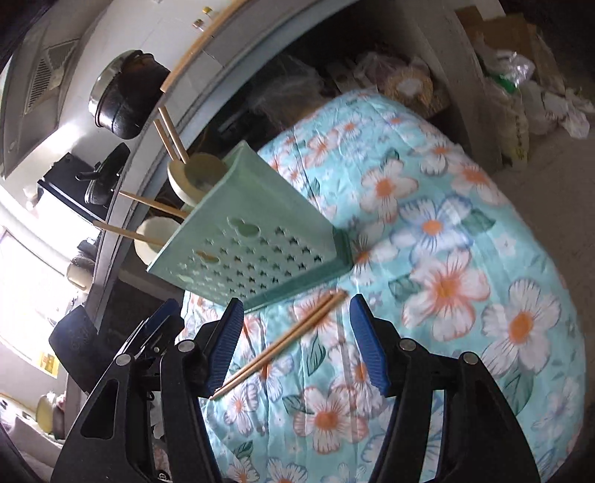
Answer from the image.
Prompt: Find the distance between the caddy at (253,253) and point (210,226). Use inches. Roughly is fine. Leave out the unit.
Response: 2

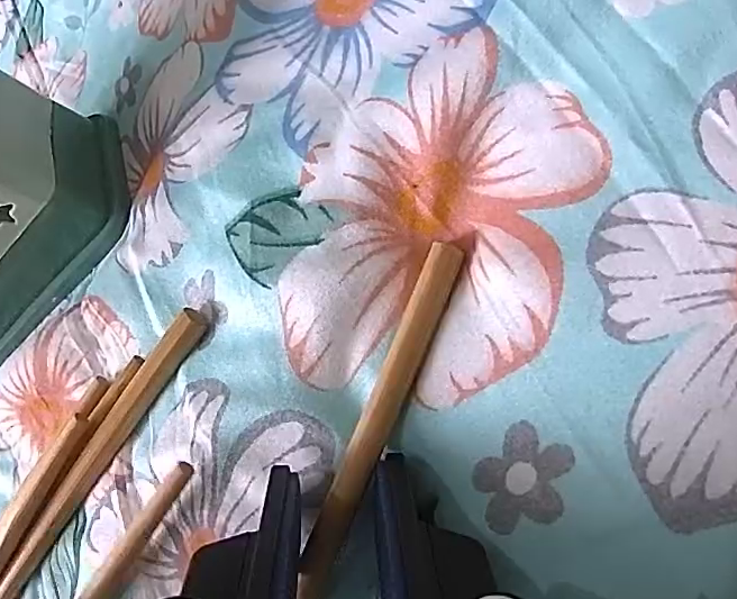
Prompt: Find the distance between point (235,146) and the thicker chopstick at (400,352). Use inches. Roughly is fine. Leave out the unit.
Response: 3

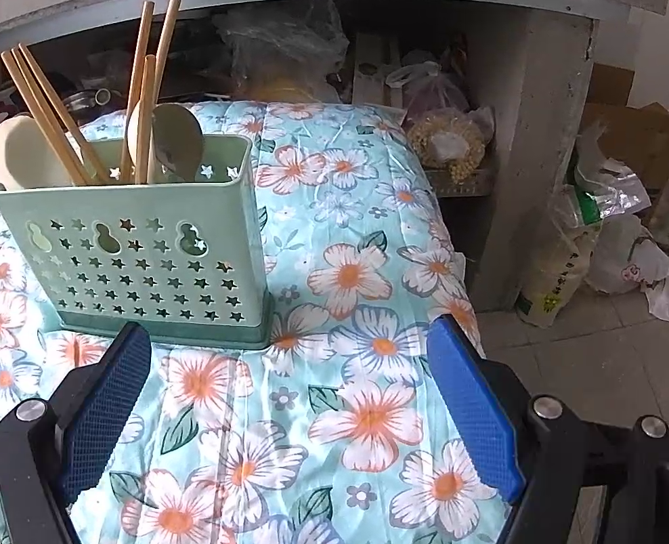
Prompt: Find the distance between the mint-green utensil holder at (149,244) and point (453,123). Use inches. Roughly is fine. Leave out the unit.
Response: 23

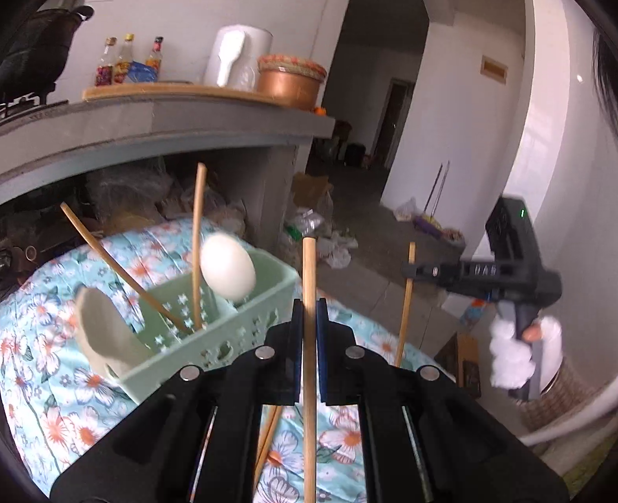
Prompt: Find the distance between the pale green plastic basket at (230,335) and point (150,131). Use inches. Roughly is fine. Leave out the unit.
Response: 14

